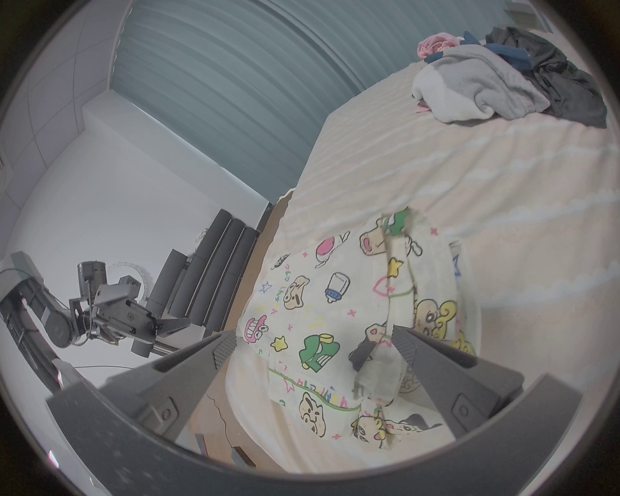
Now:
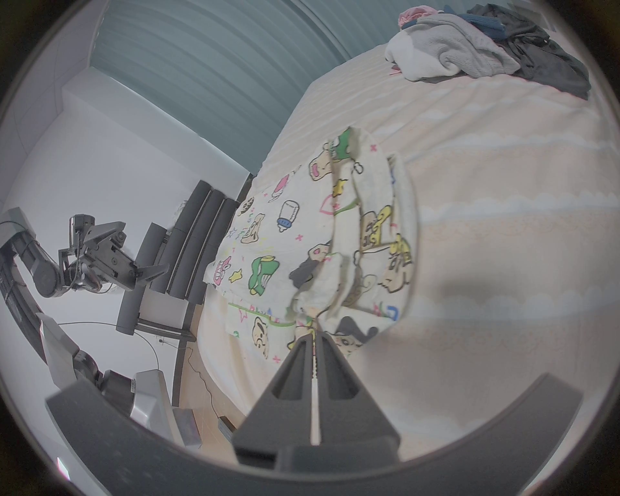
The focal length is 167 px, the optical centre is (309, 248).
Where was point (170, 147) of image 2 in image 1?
[192, 177]
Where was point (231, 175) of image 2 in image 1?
[251, 205]
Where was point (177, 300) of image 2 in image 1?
[194, 327]
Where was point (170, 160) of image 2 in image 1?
[192, 189]
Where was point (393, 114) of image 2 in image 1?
[435, 168]
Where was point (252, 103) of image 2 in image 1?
[271, 135]
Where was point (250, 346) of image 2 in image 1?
[297, 418]
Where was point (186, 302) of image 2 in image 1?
[203, 328]
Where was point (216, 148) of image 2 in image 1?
[236, 178]
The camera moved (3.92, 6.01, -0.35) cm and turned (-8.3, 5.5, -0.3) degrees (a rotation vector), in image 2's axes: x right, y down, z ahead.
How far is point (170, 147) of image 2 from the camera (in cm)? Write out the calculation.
Same point in image 1: (192, 177)
Lens distortion: too large to triangulate
Estimated depth ≈ 124.1 cm
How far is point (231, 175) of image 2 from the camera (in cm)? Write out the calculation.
Same point in image 1: (251, 205)
Lens distortion: too large to triangulate
Estimated depth ≈ 180.4 cm
